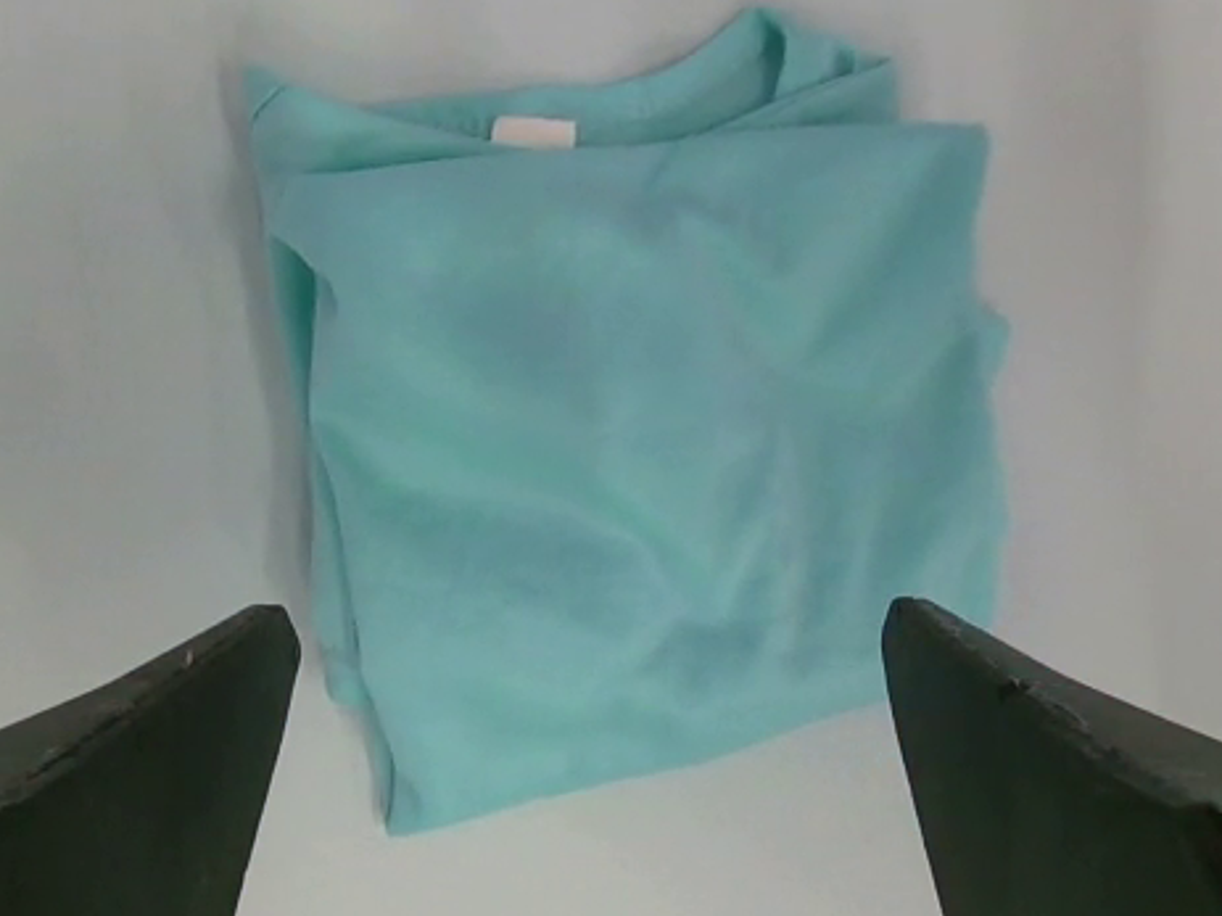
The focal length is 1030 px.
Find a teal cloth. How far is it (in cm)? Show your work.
Pixel: (647, 386)
Endpoints: (611, 85), (698, 760)
Size in pixels = √((698 - 611)² + (760 - 85)²) = 681 px
Real size ≈ 20.7 cm
Distance = focal length · real size / size in pixels = 1030 · 20.7 / 681 = 31.3 cm
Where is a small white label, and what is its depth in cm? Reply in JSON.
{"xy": [518, 130], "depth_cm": 29.7}
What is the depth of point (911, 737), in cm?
13.8
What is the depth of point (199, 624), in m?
0.28
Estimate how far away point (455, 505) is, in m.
0.27
